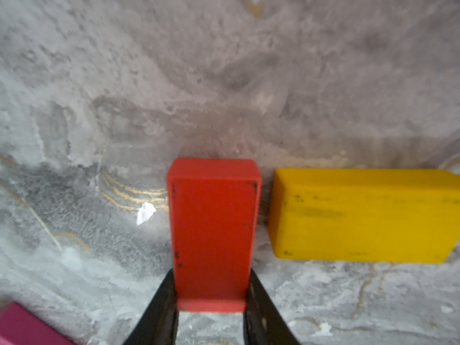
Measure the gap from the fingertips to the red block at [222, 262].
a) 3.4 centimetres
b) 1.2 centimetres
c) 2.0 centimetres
a
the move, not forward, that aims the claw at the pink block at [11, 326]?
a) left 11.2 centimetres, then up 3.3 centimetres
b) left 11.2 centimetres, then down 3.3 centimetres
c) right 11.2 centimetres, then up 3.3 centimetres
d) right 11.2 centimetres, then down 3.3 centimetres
b
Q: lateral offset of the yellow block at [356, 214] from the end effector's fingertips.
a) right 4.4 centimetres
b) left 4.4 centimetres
a
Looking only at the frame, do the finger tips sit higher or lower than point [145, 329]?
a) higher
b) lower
a
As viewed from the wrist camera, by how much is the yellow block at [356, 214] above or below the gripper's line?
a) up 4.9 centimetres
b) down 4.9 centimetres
a
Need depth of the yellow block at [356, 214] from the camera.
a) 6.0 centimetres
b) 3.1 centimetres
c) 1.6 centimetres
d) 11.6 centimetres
a
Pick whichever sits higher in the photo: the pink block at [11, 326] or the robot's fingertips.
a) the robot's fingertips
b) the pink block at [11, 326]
a
